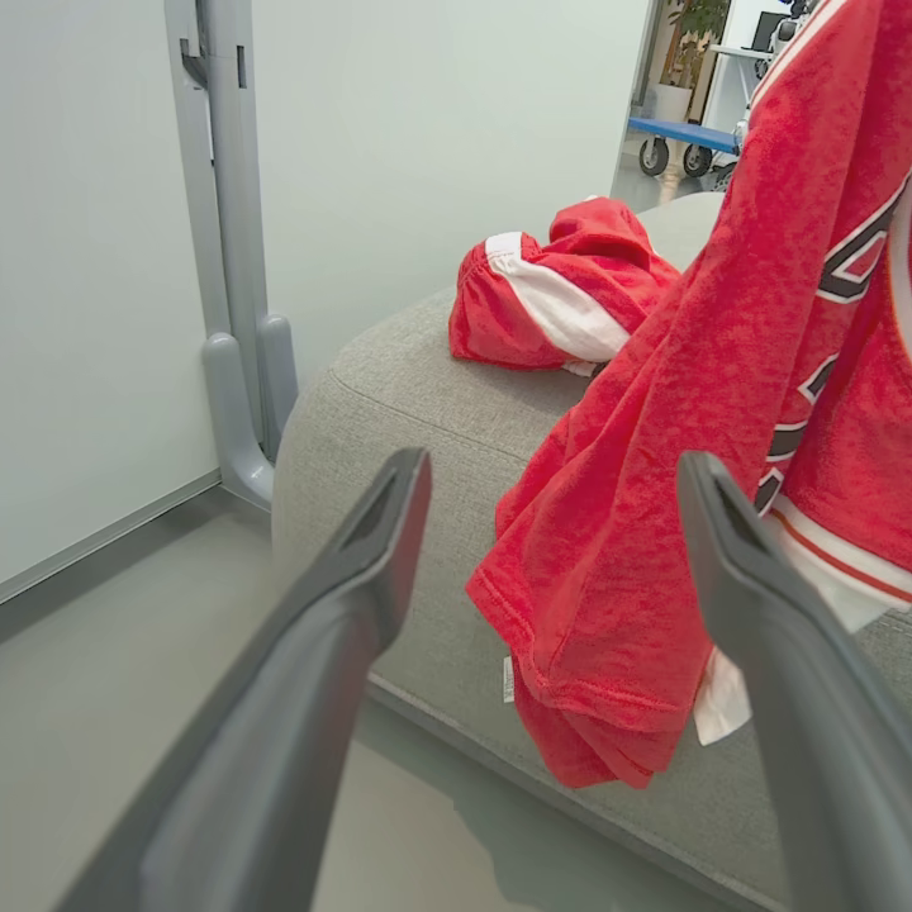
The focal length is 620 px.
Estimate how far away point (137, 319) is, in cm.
52.0
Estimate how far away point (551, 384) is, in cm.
38.3
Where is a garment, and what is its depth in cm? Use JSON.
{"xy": [554, 299], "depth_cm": 34.5}
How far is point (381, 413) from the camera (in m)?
0.385
